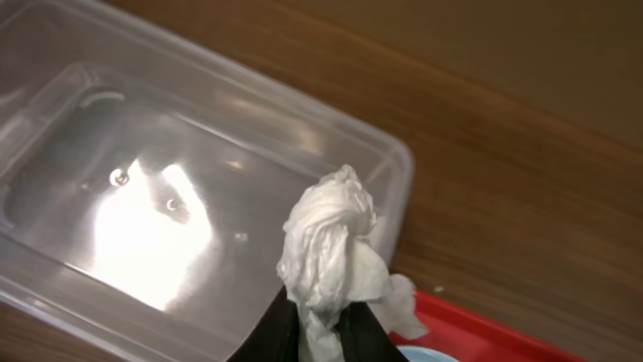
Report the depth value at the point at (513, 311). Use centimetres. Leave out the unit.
30.8
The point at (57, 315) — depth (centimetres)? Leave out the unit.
16.5
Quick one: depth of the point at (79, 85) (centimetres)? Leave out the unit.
32.2
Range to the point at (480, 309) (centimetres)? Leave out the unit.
30.4
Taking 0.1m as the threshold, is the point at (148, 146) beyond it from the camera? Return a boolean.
true
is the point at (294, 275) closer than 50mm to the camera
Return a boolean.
false
